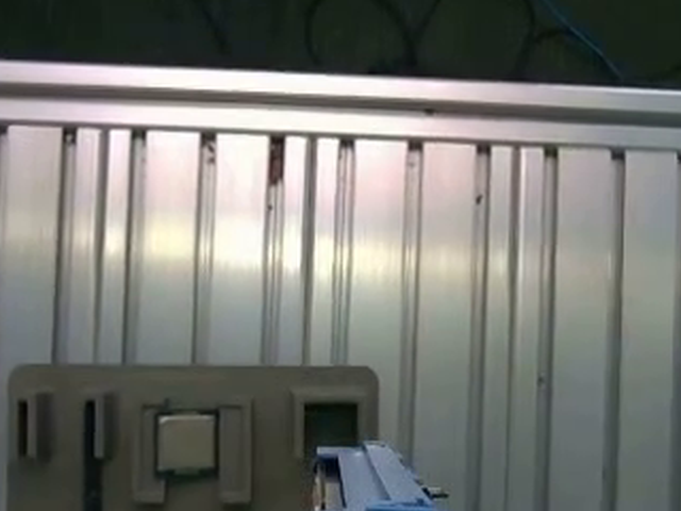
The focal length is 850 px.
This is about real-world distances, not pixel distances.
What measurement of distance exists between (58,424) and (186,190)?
0.151 metres

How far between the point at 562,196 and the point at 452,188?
0.215 ft

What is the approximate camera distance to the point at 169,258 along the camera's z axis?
48.8cm

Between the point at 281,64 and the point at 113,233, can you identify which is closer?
the point at 113,233

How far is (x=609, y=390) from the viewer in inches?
19.31

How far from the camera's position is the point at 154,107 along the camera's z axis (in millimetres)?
498

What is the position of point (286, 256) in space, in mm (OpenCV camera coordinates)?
(-31, 1, 491)

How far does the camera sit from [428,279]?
49.3cm

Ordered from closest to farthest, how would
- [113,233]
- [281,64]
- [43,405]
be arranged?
1. [43,405]
2. [113,233]
3. [281,64]

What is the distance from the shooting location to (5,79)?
19.43 inches

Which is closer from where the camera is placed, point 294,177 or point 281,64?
point 294,177

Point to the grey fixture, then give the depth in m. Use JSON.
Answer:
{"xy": [188, 501], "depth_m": 0.461}

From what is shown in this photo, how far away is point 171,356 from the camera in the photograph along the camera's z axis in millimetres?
479

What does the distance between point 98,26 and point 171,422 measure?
1.052 metres

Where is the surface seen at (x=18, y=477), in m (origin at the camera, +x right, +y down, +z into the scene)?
(-0.180, 0.124, 0.458)

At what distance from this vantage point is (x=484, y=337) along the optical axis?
0.491 metres

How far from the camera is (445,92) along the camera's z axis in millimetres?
505

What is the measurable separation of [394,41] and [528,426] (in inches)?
39.44
